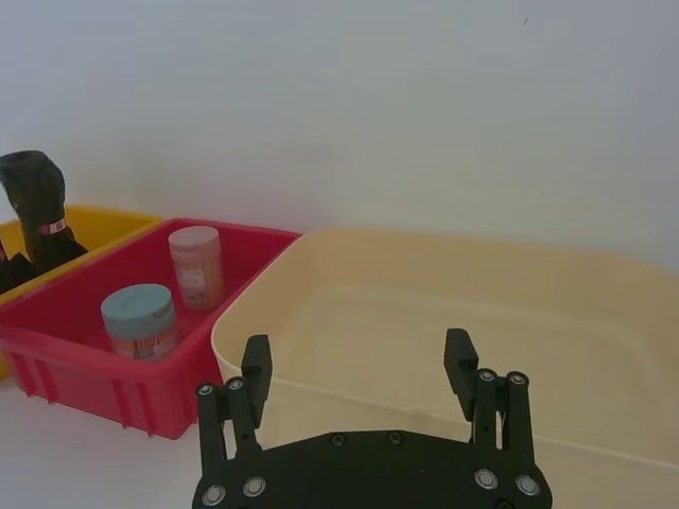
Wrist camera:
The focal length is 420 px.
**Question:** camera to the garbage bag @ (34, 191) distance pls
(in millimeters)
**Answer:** 402 millimeters

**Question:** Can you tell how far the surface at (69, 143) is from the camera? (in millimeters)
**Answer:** 527 millimeters

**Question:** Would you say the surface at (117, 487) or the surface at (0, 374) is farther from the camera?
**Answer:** The surface at (0, 374)

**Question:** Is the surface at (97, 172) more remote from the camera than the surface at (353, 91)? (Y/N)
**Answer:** Y

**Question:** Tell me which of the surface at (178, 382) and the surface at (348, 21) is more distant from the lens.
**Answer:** The surface at (348, 21)

